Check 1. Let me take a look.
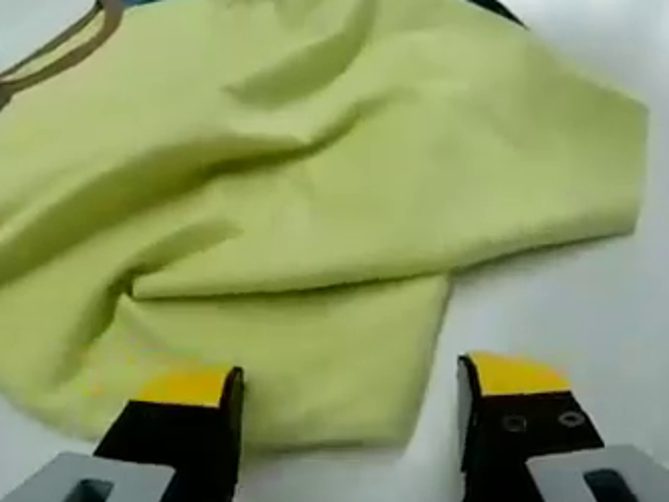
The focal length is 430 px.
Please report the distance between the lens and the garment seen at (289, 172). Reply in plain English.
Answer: About 16.4cm.
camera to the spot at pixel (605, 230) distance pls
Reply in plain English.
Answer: Somewhere near 16.0cm.
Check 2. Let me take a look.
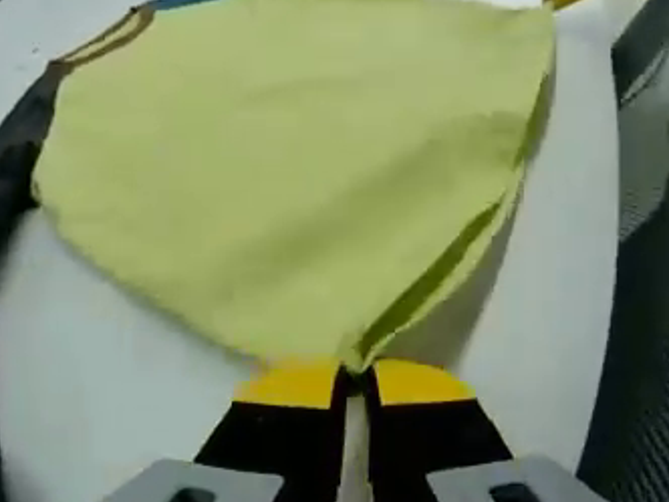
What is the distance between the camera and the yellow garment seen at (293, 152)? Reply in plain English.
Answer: Depth: 22.9cm.
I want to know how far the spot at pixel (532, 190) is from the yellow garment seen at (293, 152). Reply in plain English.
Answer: It's about 13.1cm.
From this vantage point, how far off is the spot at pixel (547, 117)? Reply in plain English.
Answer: Roughly 23.7cm.
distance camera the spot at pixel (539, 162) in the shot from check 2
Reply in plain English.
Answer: Around 21.6cm.
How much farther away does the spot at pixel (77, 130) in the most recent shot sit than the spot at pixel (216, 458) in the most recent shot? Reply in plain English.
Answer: Something like 19.3cm.
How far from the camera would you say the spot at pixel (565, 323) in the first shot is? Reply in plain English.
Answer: 14.4cm, roughly.
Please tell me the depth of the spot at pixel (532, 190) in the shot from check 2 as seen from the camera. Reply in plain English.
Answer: Somewhere near 20.4cm.
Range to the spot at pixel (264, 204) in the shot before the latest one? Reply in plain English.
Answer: The spot at pixel (264, 204) in the shot before the latest one sits about 15.8cm away.
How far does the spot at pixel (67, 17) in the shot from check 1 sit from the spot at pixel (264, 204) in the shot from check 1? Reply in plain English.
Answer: Roughly 29.6cm.
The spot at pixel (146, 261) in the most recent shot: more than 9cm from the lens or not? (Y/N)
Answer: Y
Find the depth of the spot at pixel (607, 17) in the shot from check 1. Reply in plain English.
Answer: The camera is 26.7cm from the spot at pixel (607, 17) in the shot from check 1.
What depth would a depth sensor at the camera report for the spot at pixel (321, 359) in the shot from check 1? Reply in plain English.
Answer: I'd say 13.4cm.
